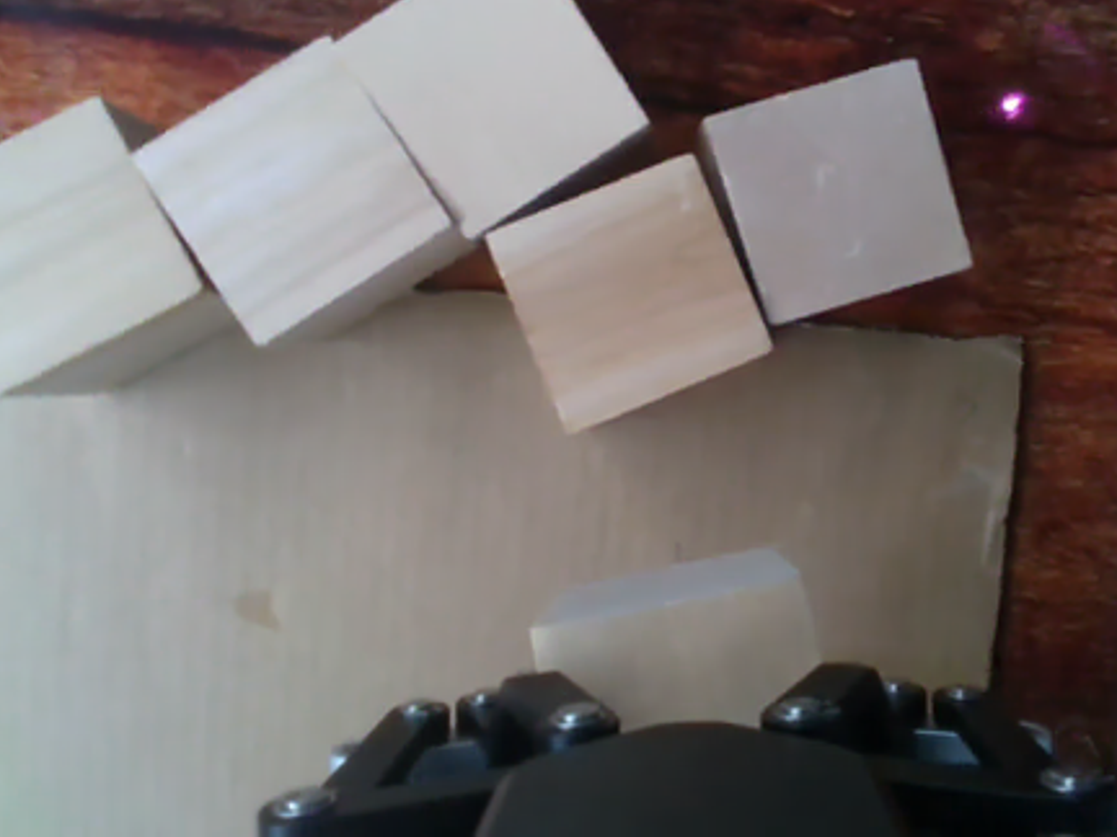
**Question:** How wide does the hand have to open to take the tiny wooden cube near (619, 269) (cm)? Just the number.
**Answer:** 5.9

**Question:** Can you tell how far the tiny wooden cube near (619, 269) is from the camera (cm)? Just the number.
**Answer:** 31.3

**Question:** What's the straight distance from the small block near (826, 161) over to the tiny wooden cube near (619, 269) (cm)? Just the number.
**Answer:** 6.3

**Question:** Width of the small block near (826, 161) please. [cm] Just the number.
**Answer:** 5.9

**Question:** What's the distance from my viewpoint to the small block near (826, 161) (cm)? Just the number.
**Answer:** 31.4

